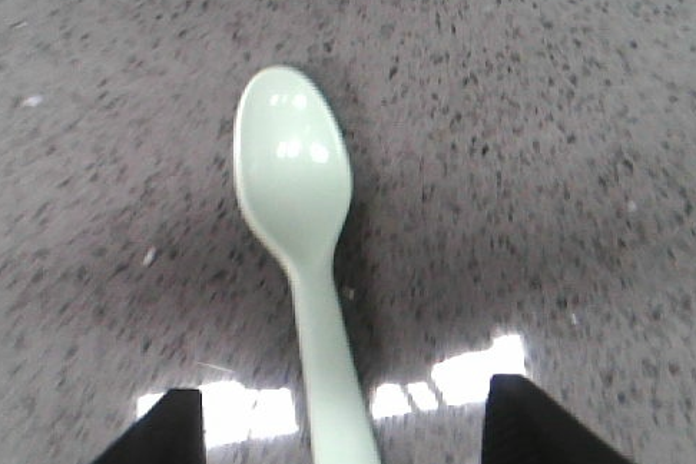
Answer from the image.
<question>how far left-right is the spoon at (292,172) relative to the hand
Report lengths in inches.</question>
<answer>left by 0.5 in</answer>
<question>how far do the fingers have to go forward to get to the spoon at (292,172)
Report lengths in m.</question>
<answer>~0.102 m</answer>
